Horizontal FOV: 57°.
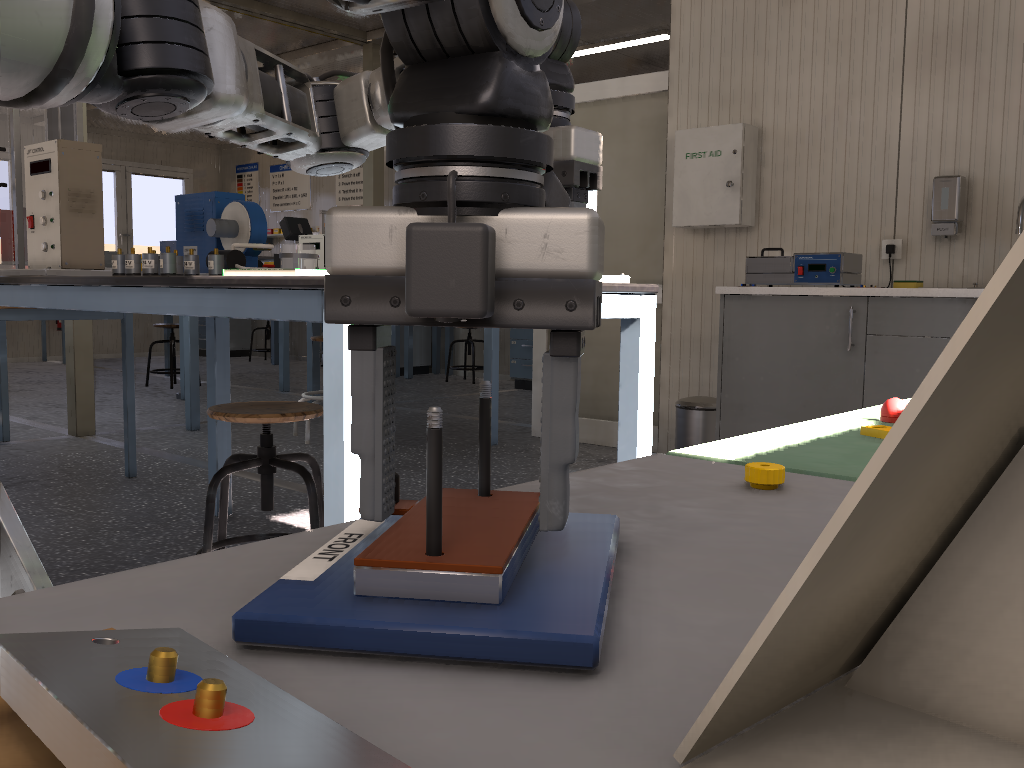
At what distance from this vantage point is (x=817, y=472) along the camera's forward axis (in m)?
0.69

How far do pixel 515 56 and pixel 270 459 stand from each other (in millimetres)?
2361

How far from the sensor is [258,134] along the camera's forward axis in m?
0.86

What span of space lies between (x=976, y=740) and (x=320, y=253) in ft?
16.04

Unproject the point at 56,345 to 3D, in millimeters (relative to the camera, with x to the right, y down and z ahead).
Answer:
(-5293, -447, 11022)

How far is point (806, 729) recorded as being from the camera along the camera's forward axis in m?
0.28

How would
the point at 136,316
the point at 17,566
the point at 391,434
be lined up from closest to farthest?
the point at 391,434, the point at 17,566, the point at 136,316

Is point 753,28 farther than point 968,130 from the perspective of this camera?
Yes

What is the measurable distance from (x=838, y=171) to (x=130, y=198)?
31.524 feet

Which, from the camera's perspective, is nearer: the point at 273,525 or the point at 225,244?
the point at 225,244

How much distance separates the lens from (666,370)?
4.86m

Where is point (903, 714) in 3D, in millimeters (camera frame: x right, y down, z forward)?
(118, 100, 286)

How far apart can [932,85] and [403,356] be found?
649.2 centimetres

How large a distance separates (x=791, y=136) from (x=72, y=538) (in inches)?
134.95

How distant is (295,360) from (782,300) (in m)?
8.62

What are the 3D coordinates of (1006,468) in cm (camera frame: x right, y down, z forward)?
(13.9, 2.4, 26.6)

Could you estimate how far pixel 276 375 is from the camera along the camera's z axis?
9.56m

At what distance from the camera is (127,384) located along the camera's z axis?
4296 millimetres

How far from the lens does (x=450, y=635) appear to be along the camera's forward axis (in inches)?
12.70

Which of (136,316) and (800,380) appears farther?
(136,316)

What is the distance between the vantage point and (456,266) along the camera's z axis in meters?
0.36

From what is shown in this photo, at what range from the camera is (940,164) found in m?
3.93

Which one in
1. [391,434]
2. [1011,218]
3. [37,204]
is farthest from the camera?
[1011,218]
